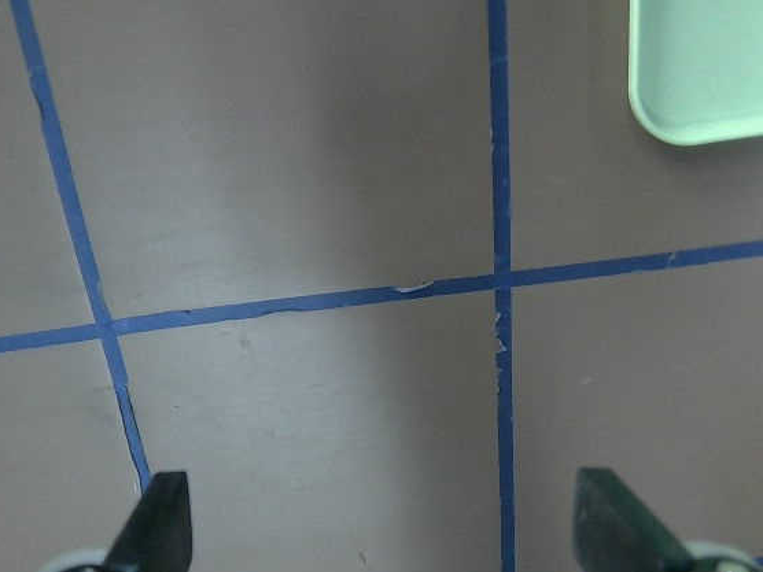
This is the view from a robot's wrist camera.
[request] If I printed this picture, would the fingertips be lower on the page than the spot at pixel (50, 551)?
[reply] no
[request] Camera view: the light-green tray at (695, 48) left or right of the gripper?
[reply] right
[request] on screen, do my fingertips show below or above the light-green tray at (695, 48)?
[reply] below
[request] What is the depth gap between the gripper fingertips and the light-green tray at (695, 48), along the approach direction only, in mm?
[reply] roughly 215 millimetres
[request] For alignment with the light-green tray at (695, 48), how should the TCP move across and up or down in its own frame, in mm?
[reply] right by 173 millimetres; up by 145 millimetres
